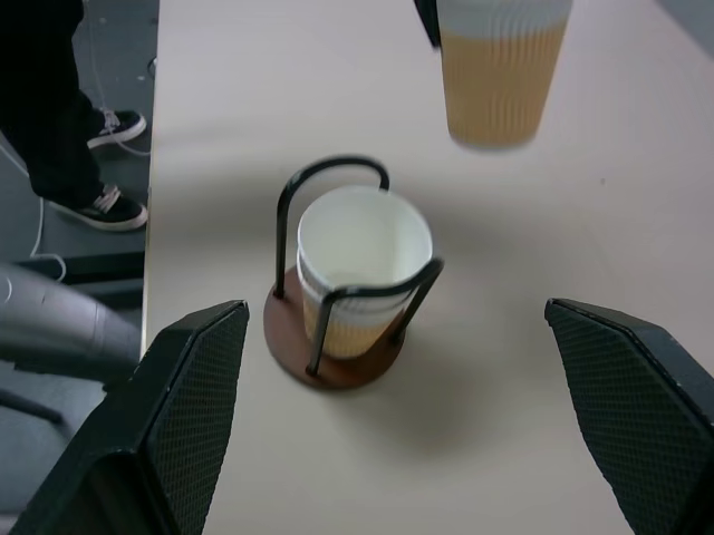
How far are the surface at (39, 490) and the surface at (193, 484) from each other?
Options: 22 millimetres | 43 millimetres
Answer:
22 millimetres
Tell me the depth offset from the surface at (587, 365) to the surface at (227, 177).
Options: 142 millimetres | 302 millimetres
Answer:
302 millimetres
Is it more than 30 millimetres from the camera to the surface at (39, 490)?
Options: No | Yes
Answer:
Yes
